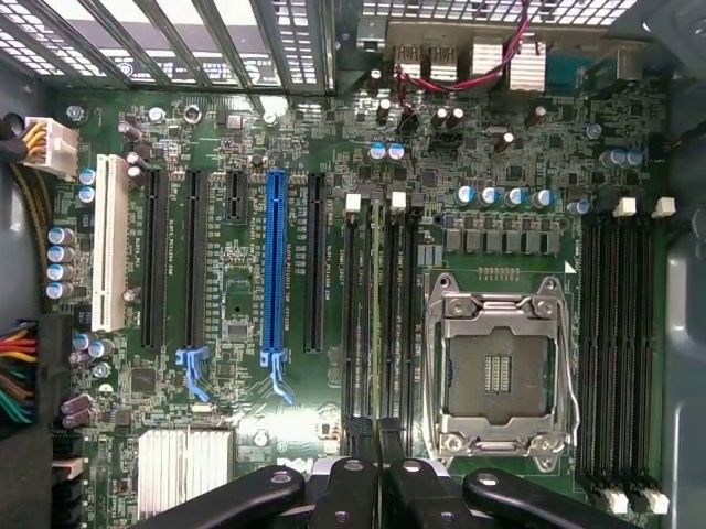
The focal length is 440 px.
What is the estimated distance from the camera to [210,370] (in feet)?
0.729

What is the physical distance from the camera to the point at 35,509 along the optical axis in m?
0.187

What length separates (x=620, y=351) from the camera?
225 mm

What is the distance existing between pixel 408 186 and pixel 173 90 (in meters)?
0.131

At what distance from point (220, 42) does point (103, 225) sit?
0.103m

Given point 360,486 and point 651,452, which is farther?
point 651,452

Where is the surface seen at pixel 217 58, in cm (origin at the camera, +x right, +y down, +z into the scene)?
(-6.0, -9.4, 19.1)

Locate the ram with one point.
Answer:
(375,315)

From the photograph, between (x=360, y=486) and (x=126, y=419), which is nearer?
(x=360, y=486)

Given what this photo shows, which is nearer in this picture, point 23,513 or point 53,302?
point 23,513

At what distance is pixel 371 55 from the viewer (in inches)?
8.47

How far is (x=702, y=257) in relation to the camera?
0.212 metres

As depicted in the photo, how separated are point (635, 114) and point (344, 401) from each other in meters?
0.217

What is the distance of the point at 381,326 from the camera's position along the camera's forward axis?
22.3cm

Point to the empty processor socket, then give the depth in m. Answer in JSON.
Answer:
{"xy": [496, 375], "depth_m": 0.223}

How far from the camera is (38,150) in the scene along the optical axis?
0.194 meters

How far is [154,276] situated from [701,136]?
0.908 ft

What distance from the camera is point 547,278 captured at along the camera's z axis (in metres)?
0.226

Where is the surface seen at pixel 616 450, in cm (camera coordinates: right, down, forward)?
(13.9, 9.5, 22.6)
